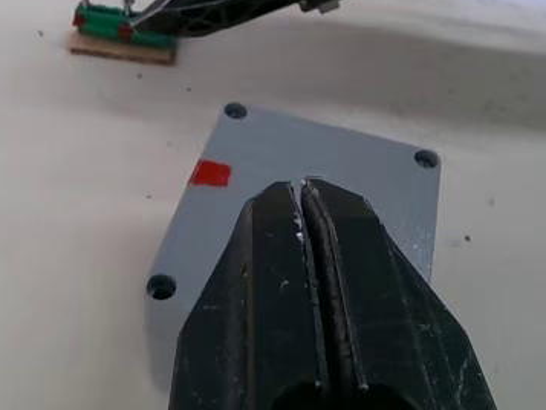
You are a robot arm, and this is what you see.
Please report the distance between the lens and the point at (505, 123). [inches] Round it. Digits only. 11
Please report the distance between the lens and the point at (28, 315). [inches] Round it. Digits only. 8
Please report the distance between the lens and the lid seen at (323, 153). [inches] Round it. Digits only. 7
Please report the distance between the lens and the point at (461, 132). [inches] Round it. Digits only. 11
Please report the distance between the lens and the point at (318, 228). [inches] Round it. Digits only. 3
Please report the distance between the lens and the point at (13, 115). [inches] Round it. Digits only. 10
